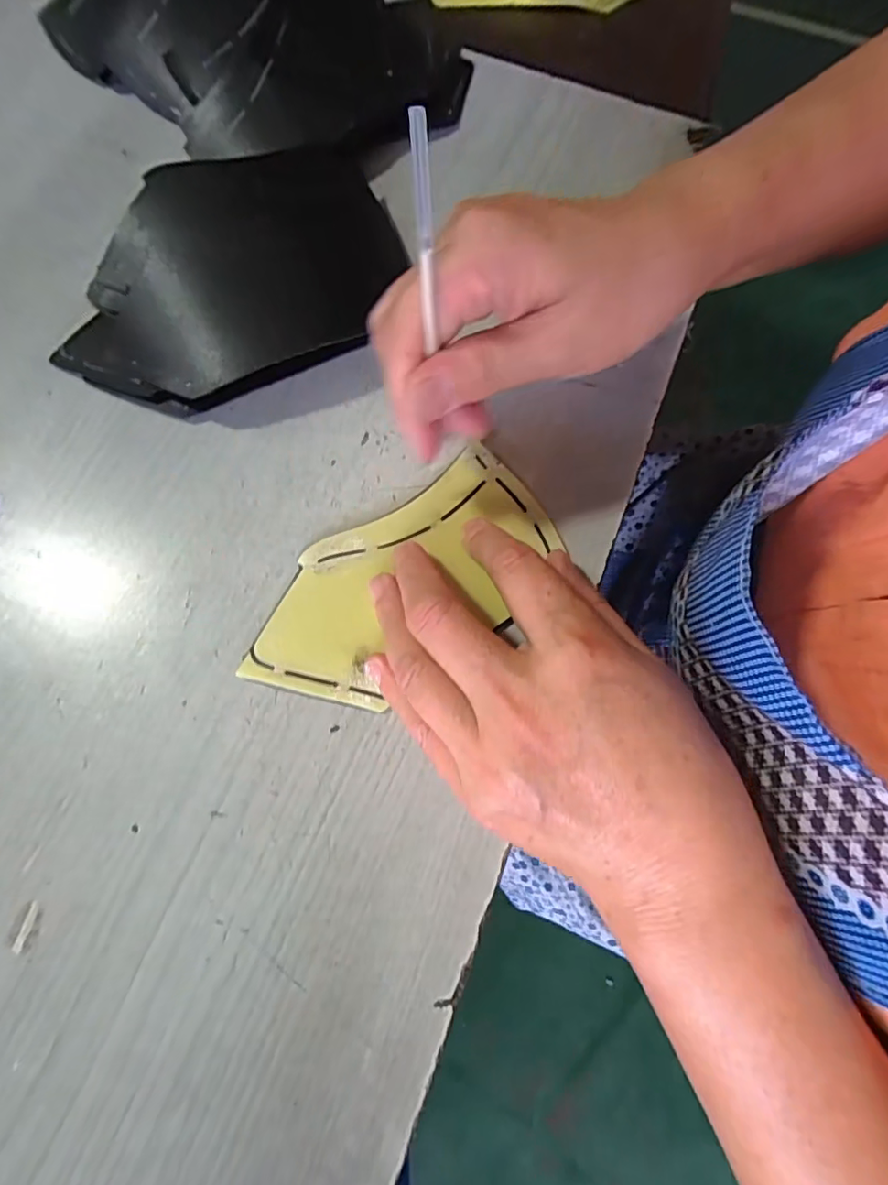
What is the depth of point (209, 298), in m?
0.251
